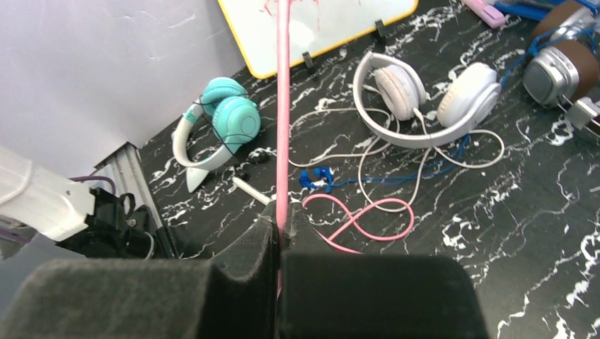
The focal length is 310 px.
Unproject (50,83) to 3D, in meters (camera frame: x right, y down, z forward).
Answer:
(-0.464, -0.165, 0.562)

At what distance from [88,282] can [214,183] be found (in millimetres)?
538

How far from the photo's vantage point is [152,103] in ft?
2.238

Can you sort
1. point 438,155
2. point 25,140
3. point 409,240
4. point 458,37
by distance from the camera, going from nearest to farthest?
point 409,240 → point 438,155 → point 458,37 → point 25,140

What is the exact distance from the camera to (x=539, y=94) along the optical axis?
1.306 feet

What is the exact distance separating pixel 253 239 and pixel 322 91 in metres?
0.520

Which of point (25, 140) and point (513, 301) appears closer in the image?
point (513, 301)

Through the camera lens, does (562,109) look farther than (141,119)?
No

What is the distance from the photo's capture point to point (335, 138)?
0.511 metres

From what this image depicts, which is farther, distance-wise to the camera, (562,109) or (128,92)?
(128,92)

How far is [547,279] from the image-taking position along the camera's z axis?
316 millimetres

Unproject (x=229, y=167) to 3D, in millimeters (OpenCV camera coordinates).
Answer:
(-129, -9, 559)

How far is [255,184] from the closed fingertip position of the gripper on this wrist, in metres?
0.375

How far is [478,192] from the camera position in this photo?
38.6 centimetres

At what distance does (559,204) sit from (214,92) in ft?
1.782

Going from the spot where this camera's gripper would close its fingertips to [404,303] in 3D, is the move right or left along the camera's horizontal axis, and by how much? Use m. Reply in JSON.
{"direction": "right", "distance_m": 0.018}

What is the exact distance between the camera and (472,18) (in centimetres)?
54.9

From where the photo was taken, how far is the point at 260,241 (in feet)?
0.305

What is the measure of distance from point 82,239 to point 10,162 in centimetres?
12.3

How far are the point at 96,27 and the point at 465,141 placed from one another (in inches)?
25.59

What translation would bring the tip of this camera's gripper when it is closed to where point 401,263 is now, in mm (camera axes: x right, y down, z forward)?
(19, -8, -115)

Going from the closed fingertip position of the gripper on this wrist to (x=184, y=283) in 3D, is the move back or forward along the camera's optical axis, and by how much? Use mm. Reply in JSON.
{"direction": "back", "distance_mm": 117}

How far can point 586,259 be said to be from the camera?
314 mm

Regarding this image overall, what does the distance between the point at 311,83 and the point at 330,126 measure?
0.125m

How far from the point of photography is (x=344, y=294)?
0.103 ft

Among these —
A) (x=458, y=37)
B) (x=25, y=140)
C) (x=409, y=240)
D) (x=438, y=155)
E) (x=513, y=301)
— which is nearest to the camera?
(x=513, y=301)

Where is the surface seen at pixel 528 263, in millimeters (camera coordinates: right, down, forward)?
(247, 99, 329)
